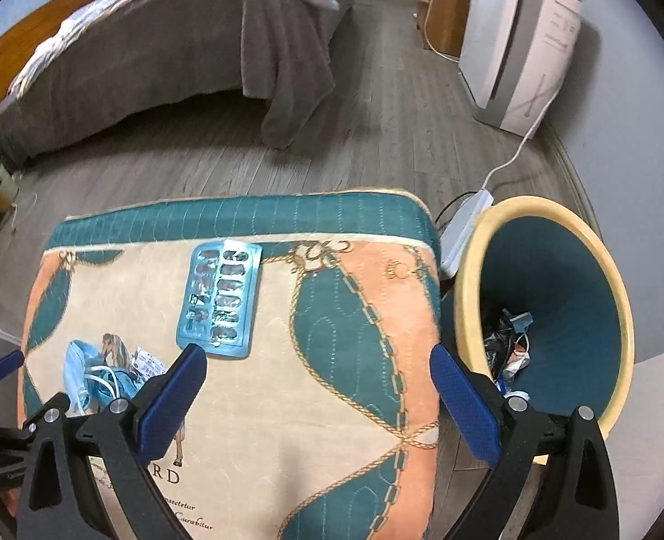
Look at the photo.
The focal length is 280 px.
Point (269,247) is at a depth of 9.2in.
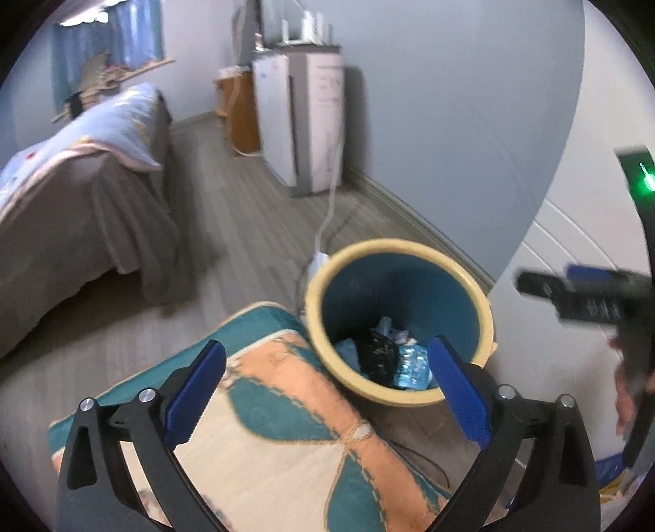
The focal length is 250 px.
Point (153,136) is at a depth of 31.2in.
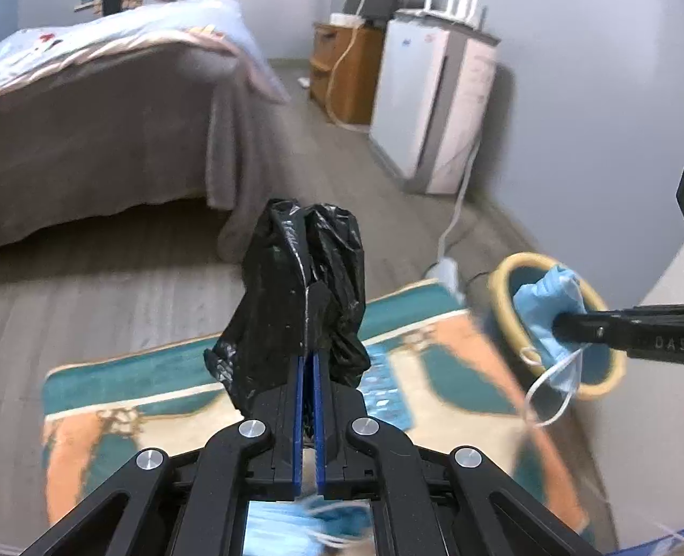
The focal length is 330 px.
Point (83,375) is at a depth of 10.1in.
